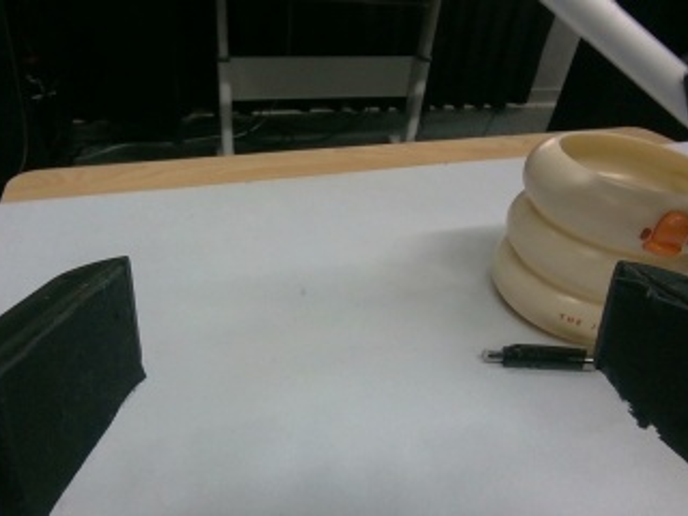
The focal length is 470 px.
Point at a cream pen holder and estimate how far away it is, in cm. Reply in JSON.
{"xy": [622, 201], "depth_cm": 22.1}
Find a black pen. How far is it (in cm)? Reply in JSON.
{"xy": [521, 355], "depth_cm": 25.3}
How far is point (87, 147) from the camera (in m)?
1.80
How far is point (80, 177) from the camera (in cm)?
42.6
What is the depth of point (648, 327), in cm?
6.9
